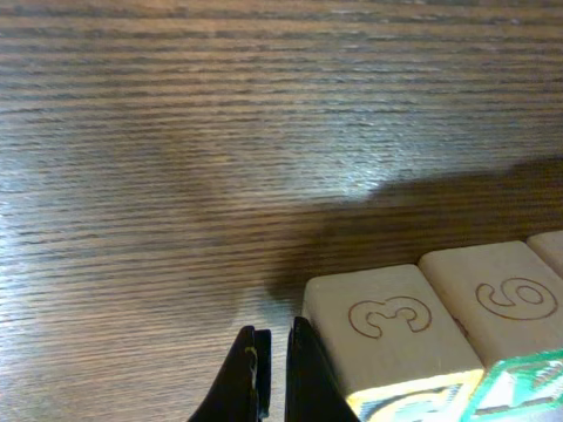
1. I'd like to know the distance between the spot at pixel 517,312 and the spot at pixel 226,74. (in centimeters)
7.8 centimeters
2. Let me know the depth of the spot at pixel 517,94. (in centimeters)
7.6 centimeters
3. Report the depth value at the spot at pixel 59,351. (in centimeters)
9.3 centimeters
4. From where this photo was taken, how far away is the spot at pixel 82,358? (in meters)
0.097 meters
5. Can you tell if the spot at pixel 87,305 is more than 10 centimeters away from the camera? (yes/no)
No
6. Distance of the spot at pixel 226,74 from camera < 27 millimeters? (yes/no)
No
